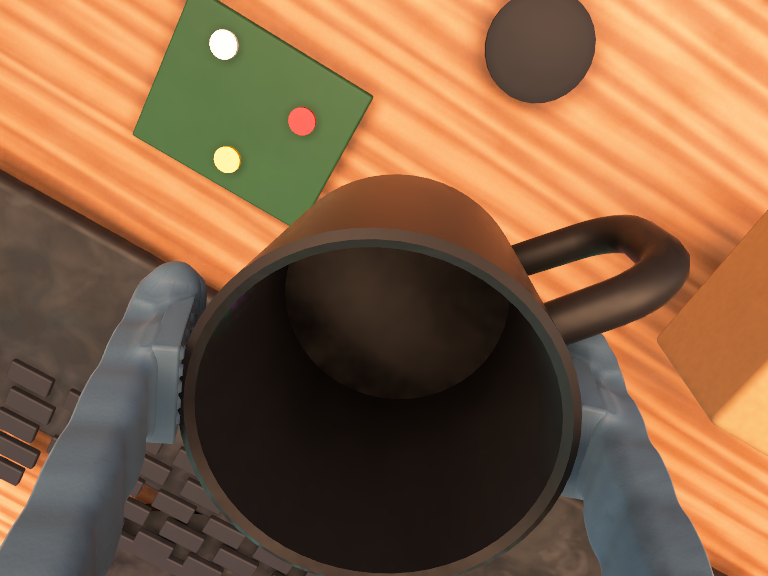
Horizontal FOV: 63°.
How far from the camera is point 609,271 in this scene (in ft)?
1.79

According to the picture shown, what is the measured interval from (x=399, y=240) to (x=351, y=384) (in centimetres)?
11.7

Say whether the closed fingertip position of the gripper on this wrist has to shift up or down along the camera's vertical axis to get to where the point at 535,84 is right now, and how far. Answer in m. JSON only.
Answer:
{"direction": "up", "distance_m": 0.169}

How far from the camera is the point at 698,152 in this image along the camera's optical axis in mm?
502

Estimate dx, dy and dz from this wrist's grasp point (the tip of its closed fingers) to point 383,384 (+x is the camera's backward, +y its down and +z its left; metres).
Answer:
(-0.055, 0.019, -0.002)

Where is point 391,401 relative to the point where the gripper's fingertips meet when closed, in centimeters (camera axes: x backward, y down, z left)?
(-5.5, 2.5, -0.5)

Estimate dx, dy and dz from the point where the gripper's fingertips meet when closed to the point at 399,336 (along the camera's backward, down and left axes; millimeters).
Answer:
(-48, 1, -8)

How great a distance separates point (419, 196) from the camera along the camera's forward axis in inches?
6.65

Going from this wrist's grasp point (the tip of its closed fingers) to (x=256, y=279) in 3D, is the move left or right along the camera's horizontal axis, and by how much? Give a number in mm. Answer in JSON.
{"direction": "left", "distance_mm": 24}

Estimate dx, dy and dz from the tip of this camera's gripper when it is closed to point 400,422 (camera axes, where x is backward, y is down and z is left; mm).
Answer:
(-41, 30, -8)

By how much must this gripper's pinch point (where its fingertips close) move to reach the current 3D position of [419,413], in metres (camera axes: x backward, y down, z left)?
(-0.045, 0.027, -0.015)

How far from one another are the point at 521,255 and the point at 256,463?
0.10 metres

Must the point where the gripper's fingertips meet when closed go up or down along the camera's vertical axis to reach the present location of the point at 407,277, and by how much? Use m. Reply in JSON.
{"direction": "up", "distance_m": 0.020}

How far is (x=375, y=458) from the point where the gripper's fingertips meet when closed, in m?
0.04

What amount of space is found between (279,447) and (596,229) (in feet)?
0.36

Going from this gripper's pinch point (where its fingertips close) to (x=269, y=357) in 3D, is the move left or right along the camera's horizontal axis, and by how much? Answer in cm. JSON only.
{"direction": "left", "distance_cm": 3.4}

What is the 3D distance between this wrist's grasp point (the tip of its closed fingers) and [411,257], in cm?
4.9

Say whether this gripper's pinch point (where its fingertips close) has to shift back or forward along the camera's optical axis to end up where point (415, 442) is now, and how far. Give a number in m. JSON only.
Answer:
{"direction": "forward", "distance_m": 0.029}

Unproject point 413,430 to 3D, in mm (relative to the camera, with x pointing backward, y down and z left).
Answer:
(-212, 48, -10)

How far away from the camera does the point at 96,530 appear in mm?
96
